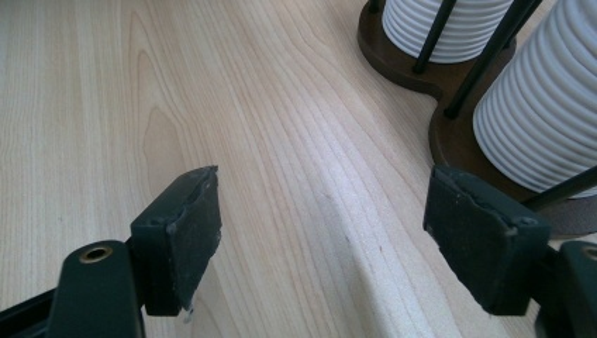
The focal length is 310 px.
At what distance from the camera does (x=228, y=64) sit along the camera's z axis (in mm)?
221

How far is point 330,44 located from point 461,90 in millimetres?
103

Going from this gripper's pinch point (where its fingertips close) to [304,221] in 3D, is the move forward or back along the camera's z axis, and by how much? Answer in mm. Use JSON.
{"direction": "forward", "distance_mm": 52}

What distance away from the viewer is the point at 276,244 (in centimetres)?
15.9

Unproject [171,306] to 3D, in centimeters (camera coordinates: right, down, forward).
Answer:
(-2.9, 3.2, 7.1)

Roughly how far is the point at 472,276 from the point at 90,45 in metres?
0.286

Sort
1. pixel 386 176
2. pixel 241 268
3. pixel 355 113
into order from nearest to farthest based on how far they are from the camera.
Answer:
pixel 241 268, pixel 386 176, pixel 355 113

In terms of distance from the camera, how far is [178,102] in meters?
0.206

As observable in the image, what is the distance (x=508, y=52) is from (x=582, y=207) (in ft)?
0.365

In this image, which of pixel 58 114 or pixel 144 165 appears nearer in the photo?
pixel 144 165

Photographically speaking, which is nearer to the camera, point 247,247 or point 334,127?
point 247,247

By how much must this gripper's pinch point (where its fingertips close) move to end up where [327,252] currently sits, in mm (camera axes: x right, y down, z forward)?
(6, 36, 44)

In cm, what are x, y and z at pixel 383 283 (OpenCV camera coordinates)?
(4.2, 5.6, 14.9)

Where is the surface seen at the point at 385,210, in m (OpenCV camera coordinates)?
(0.047, 0.023, 0.166)

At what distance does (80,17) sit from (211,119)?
164 mm

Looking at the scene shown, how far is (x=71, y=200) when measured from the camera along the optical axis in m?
0.175

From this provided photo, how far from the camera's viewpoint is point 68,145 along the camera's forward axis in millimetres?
193

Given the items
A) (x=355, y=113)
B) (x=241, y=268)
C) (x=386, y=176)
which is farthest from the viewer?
(x=355, y=113)

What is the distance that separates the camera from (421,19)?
0.587 feet

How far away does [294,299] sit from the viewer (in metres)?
0.147

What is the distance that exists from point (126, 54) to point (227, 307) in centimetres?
19.9

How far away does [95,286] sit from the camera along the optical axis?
56mm

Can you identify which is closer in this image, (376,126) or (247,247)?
(247,247)

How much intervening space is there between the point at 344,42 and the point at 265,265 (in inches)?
6.59

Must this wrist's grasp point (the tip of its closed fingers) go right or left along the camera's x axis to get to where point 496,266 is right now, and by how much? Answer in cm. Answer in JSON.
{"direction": "right", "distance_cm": 3.5}

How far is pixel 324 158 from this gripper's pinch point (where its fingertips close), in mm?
71

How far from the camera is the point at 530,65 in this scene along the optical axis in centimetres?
13.1
